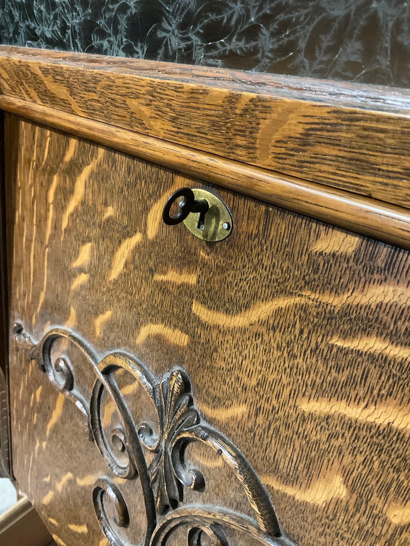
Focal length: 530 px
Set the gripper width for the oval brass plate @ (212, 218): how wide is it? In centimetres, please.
Somewhere near 3.3cm.
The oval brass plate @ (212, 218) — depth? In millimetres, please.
330mm, roughly.
